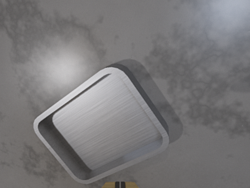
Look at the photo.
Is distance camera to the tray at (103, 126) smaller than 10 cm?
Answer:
no
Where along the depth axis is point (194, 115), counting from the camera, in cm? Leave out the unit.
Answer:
20.1
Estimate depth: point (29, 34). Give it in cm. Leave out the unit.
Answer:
20.9
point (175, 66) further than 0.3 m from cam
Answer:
no
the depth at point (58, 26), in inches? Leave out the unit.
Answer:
7.8
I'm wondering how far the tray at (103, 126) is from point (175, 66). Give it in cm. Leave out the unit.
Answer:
11.1
